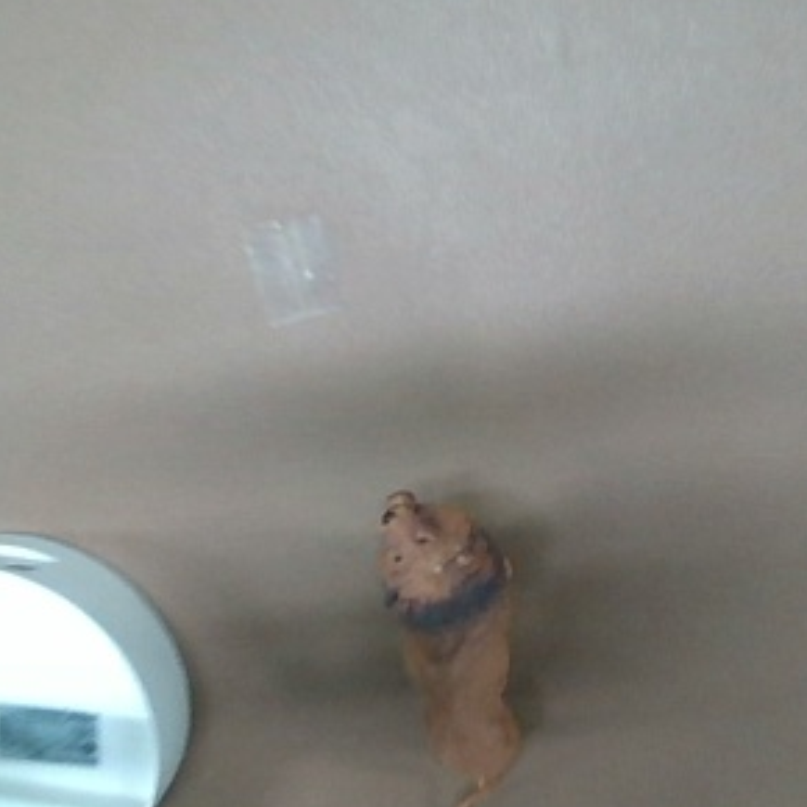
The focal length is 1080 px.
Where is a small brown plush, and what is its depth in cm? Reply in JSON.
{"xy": [443, 571], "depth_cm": 27.2}
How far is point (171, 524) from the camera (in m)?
0.350
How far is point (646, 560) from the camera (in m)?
0.342
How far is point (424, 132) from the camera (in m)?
0.315
